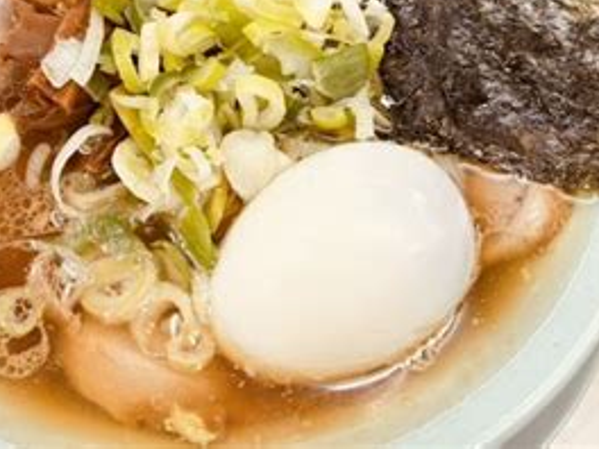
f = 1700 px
Input: What depth does the camera see the surface at (17, 51) at (centimeters)? Just the number.
Output: 37
Input: What depth does the camera see the soft-boiled egg at (centimeters)? Just the number.
Output: 32
Input: What depth does the camera see the surface at (384, 178) at (centimeters)? Just the number.
Output: 33
Input: What depth does the camera see the surface at (309, 37) at (centimeters)? Just the number.
Output: 35
Input: What depth does the camera see the surface at (550, 37) at (centimeters)? Just the number.
Output: 35
Input: How far from the soft-boiled egg at (343, 266) is the surface at (384, 178) (centimeters)? Just the number.
Output: 2
Input: Judging from the image, how far is the surface at (309, 37) from the surface at (17, 51) (centimeters)? Just the number.
Output: 6
